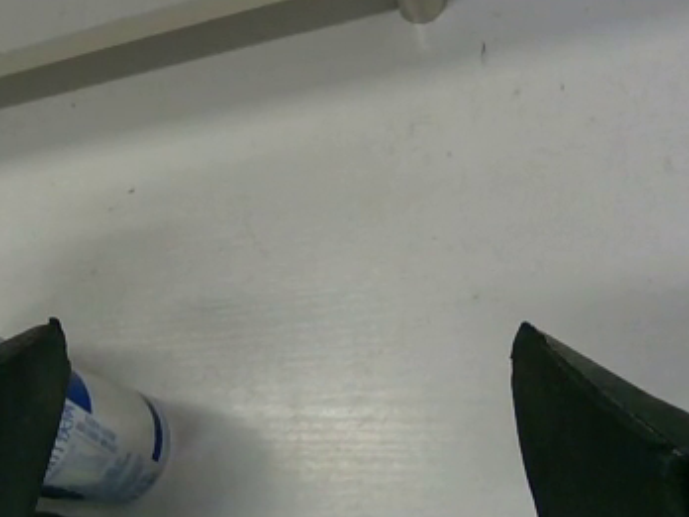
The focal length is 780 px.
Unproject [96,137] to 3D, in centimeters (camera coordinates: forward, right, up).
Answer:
(43.3, -14.0, 6.8)

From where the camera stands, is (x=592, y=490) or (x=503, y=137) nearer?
(x=592, y=490)

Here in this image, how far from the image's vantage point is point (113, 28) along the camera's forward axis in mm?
373

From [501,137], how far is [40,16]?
0.238 metres

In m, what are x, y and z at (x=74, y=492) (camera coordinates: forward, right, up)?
(0.307, -0.108, -0.094)

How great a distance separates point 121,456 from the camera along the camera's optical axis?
318mm

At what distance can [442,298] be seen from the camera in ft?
1.120

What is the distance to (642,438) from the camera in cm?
9.1

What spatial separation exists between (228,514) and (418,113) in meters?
0.204

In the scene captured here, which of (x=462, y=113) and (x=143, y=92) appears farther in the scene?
(x=143, y=92)

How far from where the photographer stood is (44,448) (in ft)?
0.447

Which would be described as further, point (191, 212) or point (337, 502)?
point (191, 212)

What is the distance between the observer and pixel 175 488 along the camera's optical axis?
1.140 feet

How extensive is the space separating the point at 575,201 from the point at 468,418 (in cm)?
10.4

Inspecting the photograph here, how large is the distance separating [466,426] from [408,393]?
0.028m

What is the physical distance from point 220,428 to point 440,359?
0.342 feet

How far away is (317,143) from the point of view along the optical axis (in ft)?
1.272

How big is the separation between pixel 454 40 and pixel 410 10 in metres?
0.027

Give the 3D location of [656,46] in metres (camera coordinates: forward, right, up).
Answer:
(0.352, 0.139, 0.095)

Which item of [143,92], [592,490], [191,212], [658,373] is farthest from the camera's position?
[143,92]

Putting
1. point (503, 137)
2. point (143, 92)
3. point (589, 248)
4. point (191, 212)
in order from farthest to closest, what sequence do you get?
point (143, 92)
point (191, 212)
point (503, 137)
point (589, 248)

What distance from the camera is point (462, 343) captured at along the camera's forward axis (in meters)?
0.332

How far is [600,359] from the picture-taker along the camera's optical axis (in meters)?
0.313
